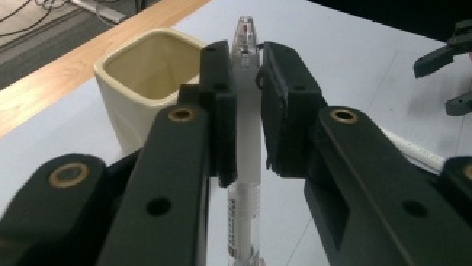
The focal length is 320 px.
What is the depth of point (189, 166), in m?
0.064
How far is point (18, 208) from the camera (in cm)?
5.4
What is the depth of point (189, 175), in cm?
6.1
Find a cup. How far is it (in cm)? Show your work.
Pixel: (144, 80)
Endpoints: (109, 115), (181, 33)
Size in the image = sqrt((181 - 109)^2 + (115 - 33)^2) = 109 px
Actual size: about 9.0 cm
Distance = focal length * actual size / size in the image = 320 * 9.0 / 109 = 26.4 cm
